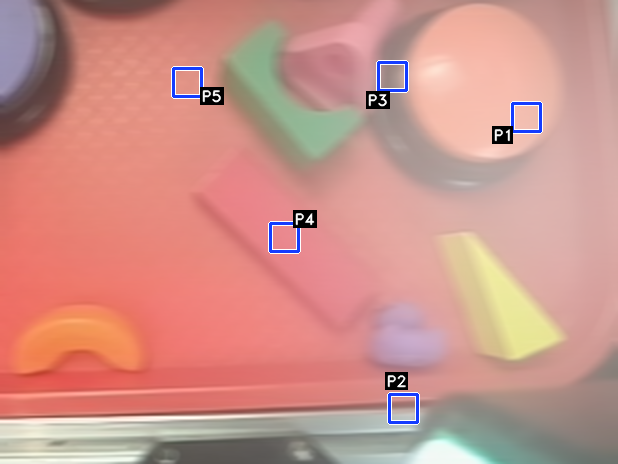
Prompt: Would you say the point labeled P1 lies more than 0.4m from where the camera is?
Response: no

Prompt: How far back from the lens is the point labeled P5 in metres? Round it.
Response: about 0.30m

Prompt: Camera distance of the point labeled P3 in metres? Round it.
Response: about 0.29m

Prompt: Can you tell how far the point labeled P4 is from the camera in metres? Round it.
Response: about 0.28m

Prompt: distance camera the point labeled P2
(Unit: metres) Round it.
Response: about 0.30m

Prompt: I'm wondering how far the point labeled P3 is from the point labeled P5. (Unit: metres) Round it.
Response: about 0.10m

